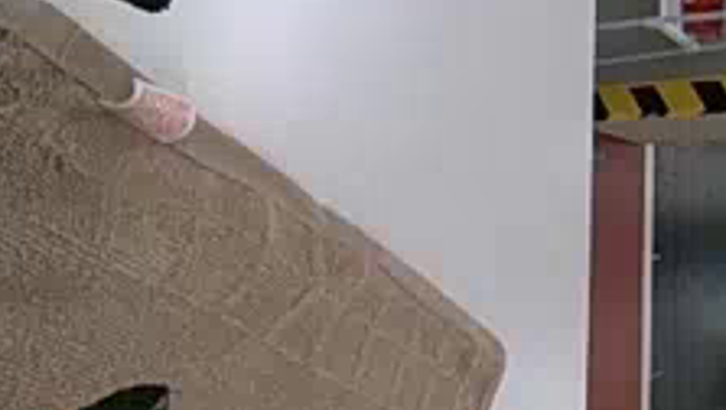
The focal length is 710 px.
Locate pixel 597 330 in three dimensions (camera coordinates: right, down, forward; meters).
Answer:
(0.870, 0.466, 2.533)

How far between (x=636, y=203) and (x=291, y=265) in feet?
9.059

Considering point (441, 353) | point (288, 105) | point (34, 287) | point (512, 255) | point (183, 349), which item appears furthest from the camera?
point (512, 255)

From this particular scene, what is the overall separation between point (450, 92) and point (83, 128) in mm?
215

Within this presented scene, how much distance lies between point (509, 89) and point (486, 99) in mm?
29

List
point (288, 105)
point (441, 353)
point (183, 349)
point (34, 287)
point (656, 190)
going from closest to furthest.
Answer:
point (34, 287) → point (183, 349) → point (288, 105) → point (441, 353) → point (656, 190)

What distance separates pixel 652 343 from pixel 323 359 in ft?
9.746

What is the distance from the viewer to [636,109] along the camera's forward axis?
6.791 ft

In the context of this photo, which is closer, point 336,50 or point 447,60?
point 336,50

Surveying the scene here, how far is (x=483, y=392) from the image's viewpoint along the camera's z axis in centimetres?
42.1

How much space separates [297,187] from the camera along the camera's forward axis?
314mm

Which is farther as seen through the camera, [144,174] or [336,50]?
[336,50]

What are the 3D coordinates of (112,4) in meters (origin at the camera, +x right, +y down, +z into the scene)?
(-0.085, -0.069, 0.254)

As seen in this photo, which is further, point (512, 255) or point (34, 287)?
point (512, 255)

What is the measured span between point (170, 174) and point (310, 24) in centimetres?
10.0

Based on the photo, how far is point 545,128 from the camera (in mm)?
484

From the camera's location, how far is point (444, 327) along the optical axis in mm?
391

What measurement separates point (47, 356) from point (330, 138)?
149 mm

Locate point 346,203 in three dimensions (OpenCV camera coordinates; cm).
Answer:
(-0.7, -0.1, 34.0)

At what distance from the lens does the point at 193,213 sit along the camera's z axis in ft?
0.904

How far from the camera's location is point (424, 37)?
384mm

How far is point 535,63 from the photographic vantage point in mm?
473

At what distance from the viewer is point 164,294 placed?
0.267m
